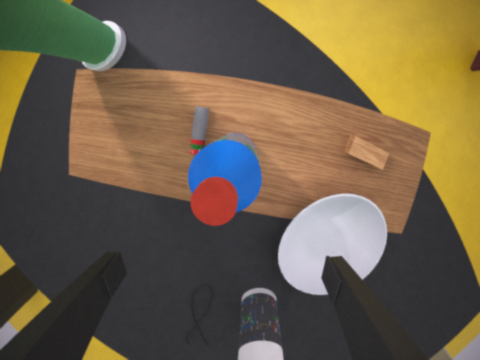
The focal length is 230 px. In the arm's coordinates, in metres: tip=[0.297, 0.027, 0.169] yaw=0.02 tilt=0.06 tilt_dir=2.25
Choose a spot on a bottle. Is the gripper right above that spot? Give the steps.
Bottle: pixel (218, 190)
Where the gripper would land: (232, 208)
Offset right in the image ≈ -0.005 m
Offset up in the image ≈ 0.026 m
Image right, in the arm's axes = (cos(yaw), sin(yaw)) = (cos(0.02), sin(0.02)) = (1.000, 0.020)
Image up, in the arm's axes = (-sin(yaw), cos(yaw)) = (-0.020, 1.000)
Move = offset right × image right + offset up × image up = -0.005 × (1.000, 0.020) + 0.026 × (-0.020, 1.000) = (-0.006, 0.026) m
Goal = tip + move = (0.297, 0.027) + (-0.006, 0.026) = (0.291, 0.053) m
Length of the move = √((-0.006)² + 0.026²) = 0.027 m
Lined up (within 0.02 m)? 0.027 ≥ 0.02, so no
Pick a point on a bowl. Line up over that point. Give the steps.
Bowl: pixel (331, 236)
Where the gripper would land: (232, 208)
Offset right in the image ≈ 0.161 m
Offset up in the image ≈ -0.121 m
Image right, in the arm's axes = (cos(yaw), sin(yaw)) = (cos(0.02), sin(0.02)) = (1.000, 0.020)
Image up, in the arm's axes = (-sin(yaw), cos(yaw)) = (-0.020, 1.000)
Move = offset right × image right + offset up × image up = 0.161 × (1.000, 0.020) + (-0.121) × (-0.020, 1.000) = (0.163, -0.118) m
Goal = tip + move = (0.297, 0.027) + (0.163, -0.118) = (0.460, -0.091) m
Length of the move = √(0.163² + (-0.118)²) = 0.201 m
Lined up before the move (within 0.02 m)? 0.201 ≥ 0.02, so no
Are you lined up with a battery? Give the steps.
Battery: pixel (199, 130)
Where the gripper would land: (232, 208)
Offset right in the image ≈ -0.059 m
Offset up in the image ≈ 0.056 m
Image right, in the arm's axes = (cos(yaw), sin(yaw)) = (cos(0.02), sin(0.02)) = (1.000, 0.020)
Image up, in the arm's axes = (-sin(yaw), cos(yaw)) = (-0.020, 1.000)
Move = offset right × image right + offset up × image up = -0.059 × (1.000, 0.020) + 0.056 × (-0.020, 1.000) = (-0.060, 0.055) m
Goal = tip + move = (0.297, 0.027) + (-0.060, 0.055) = (0.237, 0.082) m
Length of the move = √((-0.060)² + 0.055²) = 0.081 m
Lined up (within 0.02 m)? 0.081 ≥ 0.02, so no
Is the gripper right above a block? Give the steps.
Block: pixel (366, 151)
Where the gripper would land: (232, 208)
Offset right in the image ≈ 0.197 m
Offset up in the image ≈ 0.030 m
Image right, in the arm's axes = (cos(yaw), sin(yaw)) = (cos(0.02), sin(0.02)) = (1.000, 0.020)
Image up, in the arm's axes = (-sin(yaw), cos(yaw)) = (-0.020, 1.000)
Move = offset right × image right + offset up × image up = 0.197 × (1.000, 0.020) + 0.030 × (-0.020, 1.000) = (0.196, 0.034) m
Goal = tip + move = (0.297, 0.027) + (0.196, 0.034) = (0.493, 0.061) m
Length of the move = √(0.196² + 0.034²) = 0.199 m
Lined up (within 0.02 m)? 0.199 ≥ 0.02, so no
